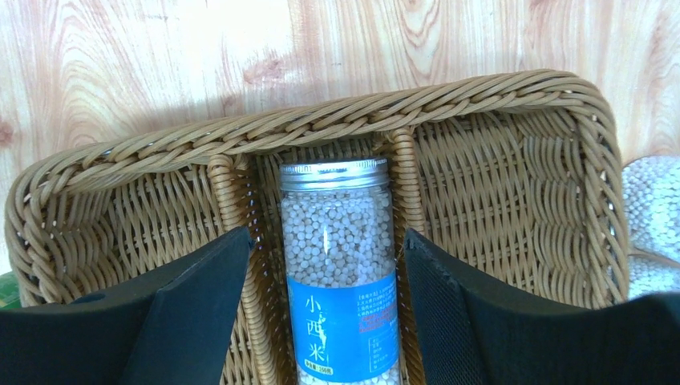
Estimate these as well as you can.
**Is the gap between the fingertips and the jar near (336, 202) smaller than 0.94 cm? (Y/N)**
N

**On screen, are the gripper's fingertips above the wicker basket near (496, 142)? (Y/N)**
N

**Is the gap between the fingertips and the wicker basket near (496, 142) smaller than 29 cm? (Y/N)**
Y

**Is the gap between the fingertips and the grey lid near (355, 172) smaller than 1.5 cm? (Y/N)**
N

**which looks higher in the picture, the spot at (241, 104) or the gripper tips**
the spot at (241, 104)

